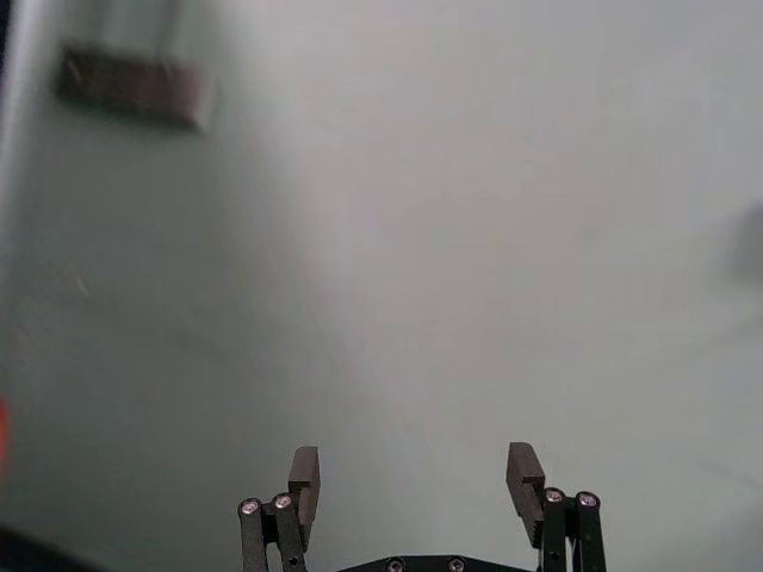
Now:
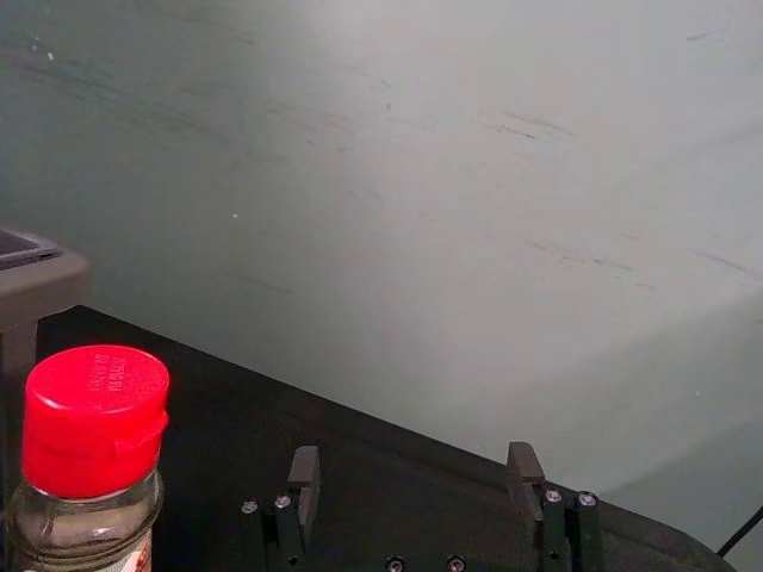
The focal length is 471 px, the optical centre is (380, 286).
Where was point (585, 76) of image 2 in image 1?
[550, 303]
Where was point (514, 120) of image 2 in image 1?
[492, 341]
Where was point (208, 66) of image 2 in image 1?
[216, 295]
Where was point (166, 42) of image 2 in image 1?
[182, 276]
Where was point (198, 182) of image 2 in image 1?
[198, 397]
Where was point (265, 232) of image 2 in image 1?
[260, 446]
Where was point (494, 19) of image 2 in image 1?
[465, 259]
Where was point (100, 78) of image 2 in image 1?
[120, 305]
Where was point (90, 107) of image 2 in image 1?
[106, 330]
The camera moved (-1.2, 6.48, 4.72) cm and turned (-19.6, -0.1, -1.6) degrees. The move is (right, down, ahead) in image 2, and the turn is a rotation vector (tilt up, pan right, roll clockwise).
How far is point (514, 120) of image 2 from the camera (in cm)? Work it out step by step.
In image 1: (492, 341)
Lens distortion: small
Without the rotation = (492, 341) rotated by (19.6, 0.1, 1.6) degrees = (496, 181)
Disparity in y = 181 - 120 = 61 px
Pixels from centre = 181 - 286 = -105 px
Depth = (focal length · move down - pixels from centre · move ahead) / disparity = (471 · 6.48 - (-105) · 4.72) / 61 = (3052.08 - (-495.6)) / 61 = 3547.68 / 61 = 58.2 cm
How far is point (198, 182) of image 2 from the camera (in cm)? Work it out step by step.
In image 1: (198, 397)
Lens distortion: small
Without the rotation = (198, 397) rotated by (19.6, 0.1, 1.6) degrees = (202, 229)
Disparity in y = 229 - 182 = 47 px
Pixels from centre = 229 - 286 = -57 px
Depth = (focal length · move down - pixels from centre · move ahead) / disparity = (471 · 6.48 - (-57) · 4.72) / 47 = (3052.08 - (-269.04)) / 47 = 3321.12 / 47 = 70.7 cm
